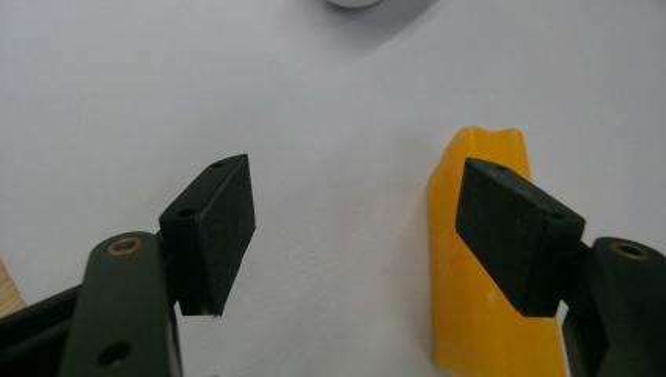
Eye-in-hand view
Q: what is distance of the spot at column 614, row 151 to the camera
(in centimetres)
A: Depth: 23 centimetres.
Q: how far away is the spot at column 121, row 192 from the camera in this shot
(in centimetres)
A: The spot at column 121, row 192 sits about 21 centimetres away.
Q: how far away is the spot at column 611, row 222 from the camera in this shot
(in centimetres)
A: Estimated at 21 centimetres.
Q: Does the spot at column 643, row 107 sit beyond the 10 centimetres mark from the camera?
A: Yes
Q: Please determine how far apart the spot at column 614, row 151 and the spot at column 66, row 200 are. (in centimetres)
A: Best guess: 36 centimetres.
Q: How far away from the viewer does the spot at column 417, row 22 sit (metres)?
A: Maybe 0.27 metres.
